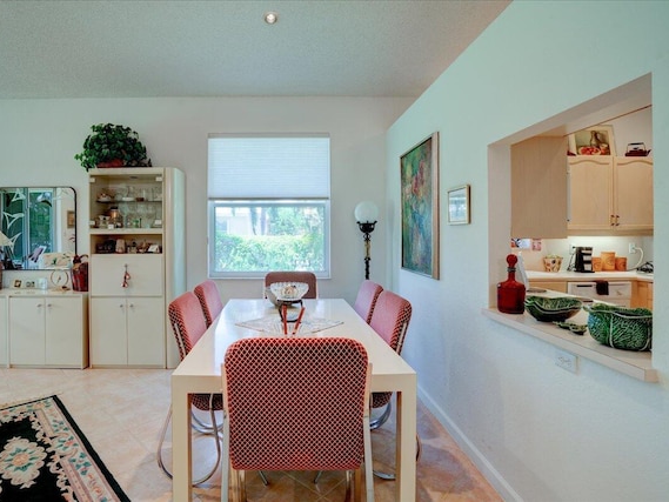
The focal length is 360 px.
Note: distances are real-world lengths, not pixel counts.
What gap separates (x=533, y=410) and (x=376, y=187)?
2746mm

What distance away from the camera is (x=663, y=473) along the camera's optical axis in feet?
3.51

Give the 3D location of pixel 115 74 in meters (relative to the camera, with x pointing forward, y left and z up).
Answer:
(3.23, 2.03, 1.63)

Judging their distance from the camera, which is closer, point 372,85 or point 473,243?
point 473,243

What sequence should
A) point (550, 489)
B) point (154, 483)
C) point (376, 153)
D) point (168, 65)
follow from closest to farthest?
1. point (550, 489)
2. point (154, 483)
3. point (168, 65)
4. point (376, 153)

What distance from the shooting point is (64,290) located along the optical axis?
11.6 feet

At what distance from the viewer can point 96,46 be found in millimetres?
2785

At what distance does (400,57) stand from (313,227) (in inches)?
71.9

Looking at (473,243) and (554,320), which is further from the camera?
(473,243)

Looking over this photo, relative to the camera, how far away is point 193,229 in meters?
3.84

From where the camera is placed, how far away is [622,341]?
1251 mm

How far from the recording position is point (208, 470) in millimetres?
1957

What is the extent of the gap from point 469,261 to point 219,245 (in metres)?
2.71

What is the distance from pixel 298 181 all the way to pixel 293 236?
0.60m

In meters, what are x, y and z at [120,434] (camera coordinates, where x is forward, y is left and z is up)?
(2.30, 1.41, -1.20)

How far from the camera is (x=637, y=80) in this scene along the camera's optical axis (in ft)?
3.78

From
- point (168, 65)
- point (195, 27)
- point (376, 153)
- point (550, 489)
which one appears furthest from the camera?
point (376, 153)

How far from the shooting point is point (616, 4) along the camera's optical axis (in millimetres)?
1205

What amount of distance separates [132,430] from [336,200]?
8.95 feet

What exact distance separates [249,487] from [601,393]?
164cm

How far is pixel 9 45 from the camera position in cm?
275

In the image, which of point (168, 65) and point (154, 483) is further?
point (168, 65)

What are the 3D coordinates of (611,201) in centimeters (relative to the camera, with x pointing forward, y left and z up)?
(354, -262, 47)
